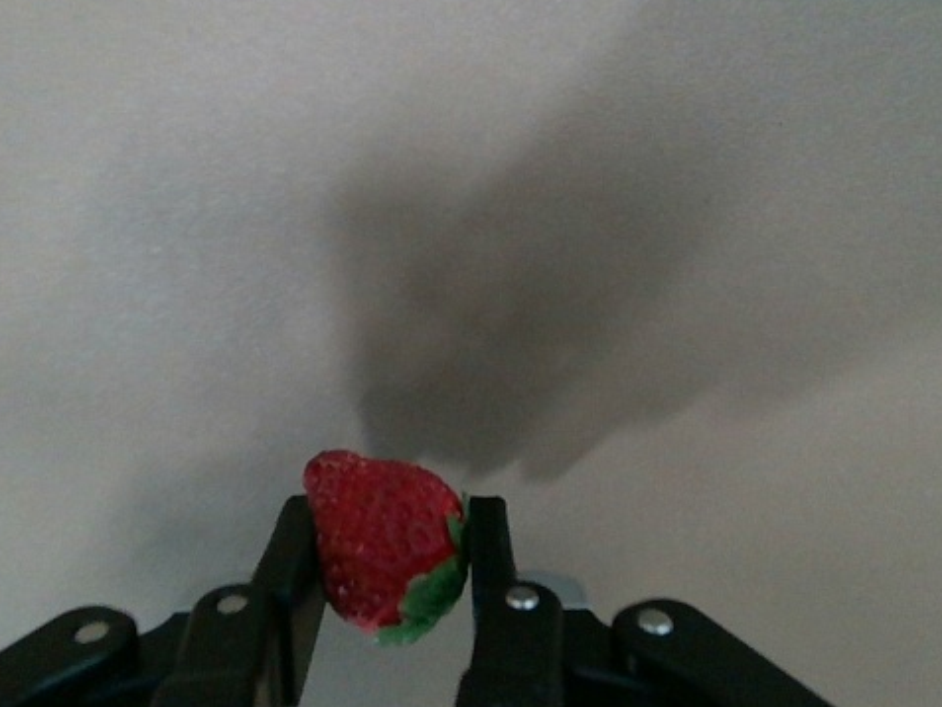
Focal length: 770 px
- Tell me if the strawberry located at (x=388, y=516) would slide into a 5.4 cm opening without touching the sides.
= Yes
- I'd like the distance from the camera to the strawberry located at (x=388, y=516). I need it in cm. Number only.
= 13.4
